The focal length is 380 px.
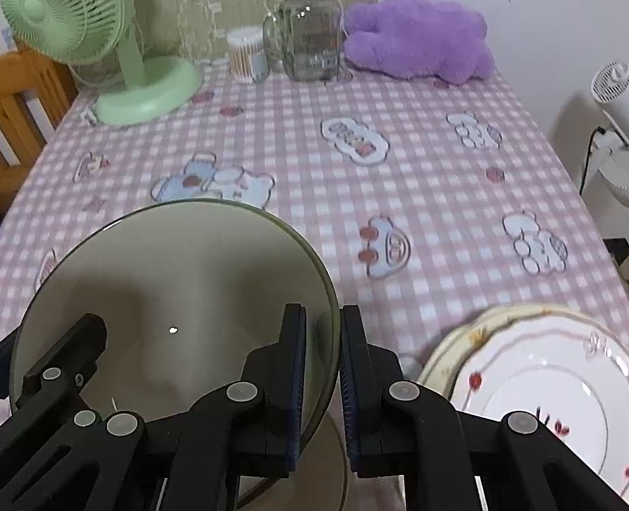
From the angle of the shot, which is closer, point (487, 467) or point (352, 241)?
point (487, 467)

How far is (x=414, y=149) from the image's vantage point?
0.413 meters

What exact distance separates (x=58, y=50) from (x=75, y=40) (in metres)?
0.038

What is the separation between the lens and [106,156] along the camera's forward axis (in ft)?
1.398

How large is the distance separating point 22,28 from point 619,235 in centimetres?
164.6

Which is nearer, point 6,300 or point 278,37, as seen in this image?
point 6,300

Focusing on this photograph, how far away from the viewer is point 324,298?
0.119 m

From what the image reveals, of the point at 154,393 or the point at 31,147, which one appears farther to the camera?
the point at 31,147

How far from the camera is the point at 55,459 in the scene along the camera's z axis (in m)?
0.059

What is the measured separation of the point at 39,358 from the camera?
0.119m

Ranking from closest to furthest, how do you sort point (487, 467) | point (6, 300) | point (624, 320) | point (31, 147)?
1. point (487, 467)
2. point (624, 320)
3. point (6, 300)
4. point (31, 147)

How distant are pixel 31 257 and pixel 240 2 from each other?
463 millimetres

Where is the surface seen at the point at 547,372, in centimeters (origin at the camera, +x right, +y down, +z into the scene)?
(17.0, 9.0, 23.6)

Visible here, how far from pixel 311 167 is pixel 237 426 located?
351 millimetres

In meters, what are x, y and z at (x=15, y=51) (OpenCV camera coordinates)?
(-0.546, -0.350, 0.461)

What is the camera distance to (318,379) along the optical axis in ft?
0.364

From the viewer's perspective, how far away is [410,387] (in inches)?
3.20

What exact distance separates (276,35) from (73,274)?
435 mm

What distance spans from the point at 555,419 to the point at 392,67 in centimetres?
47.0

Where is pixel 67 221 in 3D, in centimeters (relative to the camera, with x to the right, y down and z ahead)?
(-27.7, -3.2, 36.6)

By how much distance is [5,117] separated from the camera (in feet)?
1.870

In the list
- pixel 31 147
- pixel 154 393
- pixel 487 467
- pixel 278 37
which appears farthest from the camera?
pixel 31 147

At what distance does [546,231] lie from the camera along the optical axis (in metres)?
0.344
